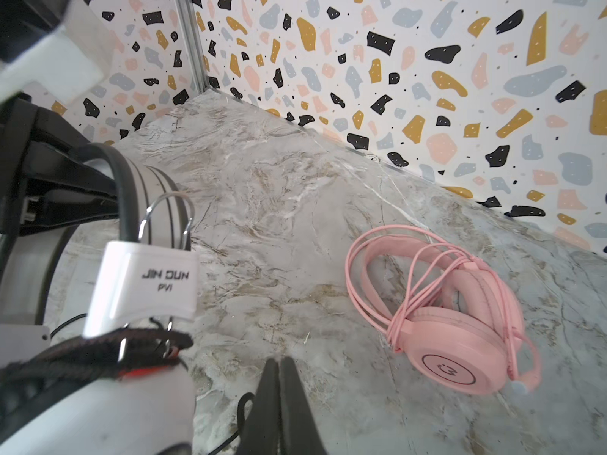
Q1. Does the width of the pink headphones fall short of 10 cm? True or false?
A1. False

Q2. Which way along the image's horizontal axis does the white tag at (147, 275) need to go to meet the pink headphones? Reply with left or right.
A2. Right

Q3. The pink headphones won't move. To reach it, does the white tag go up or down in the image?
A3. Down

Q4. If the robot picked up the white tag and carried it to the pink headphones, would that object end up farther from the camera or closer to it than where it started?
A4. Farther

